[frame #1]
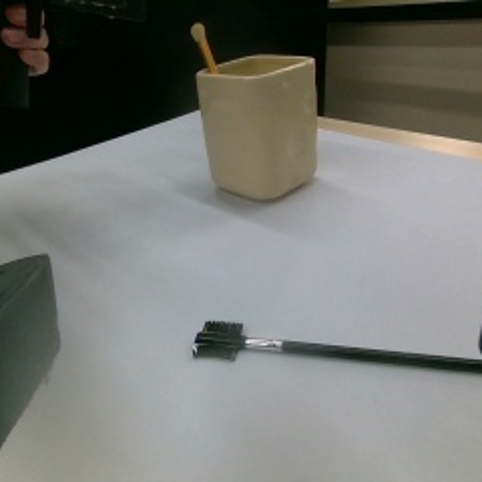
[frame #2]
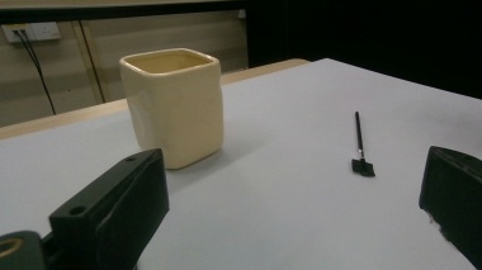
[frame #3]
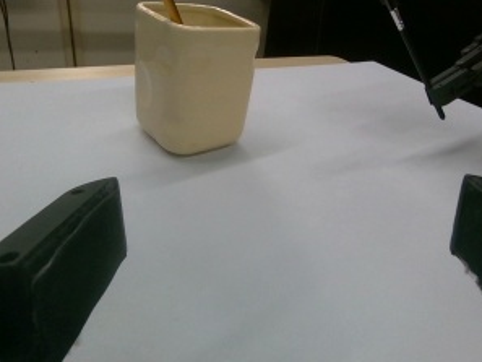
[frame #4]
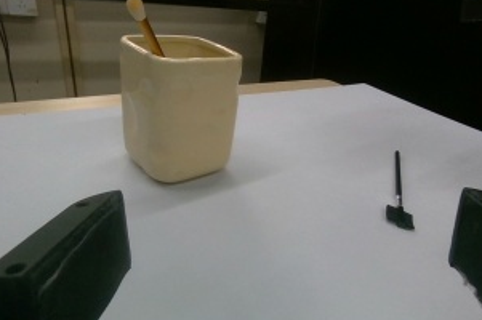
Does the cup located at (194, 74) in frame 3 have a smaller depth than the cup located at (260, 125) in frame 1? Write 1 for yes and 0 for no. 1
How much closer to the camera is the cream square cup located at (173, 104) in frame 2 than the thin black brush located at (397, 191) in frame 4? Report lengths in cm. 9.3 cm
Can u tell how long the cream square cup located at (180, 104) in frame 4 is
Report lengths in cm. about 13.7 cm
